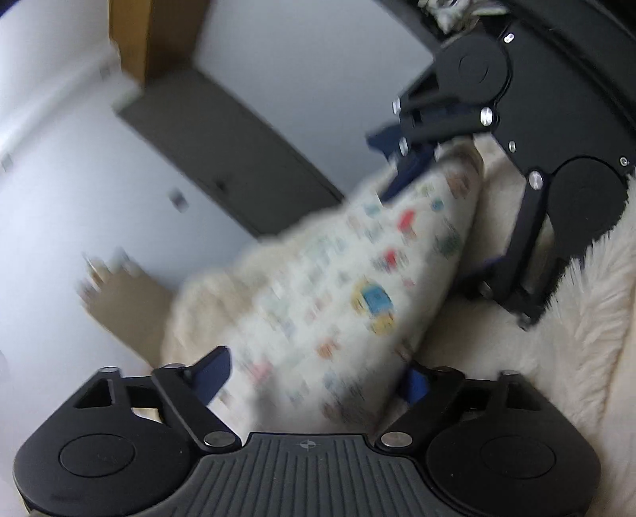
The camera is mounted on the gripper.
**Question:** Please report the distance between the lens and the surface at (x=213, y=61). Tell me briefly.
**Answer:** Somewhere near 1.82 m.

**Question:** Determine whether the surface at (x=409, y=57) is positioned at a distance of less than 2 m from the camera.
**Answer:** yes

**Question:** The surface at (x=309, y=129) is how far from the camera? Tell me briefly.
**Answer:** Somewhere near 2.05 m.

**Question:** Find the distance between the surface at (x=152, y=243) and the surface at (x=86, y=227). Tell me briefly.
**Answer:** They're about 0.51 m apart.

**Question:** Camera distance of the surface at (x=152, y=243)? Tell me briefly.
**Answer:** Maybe 1.78 m.

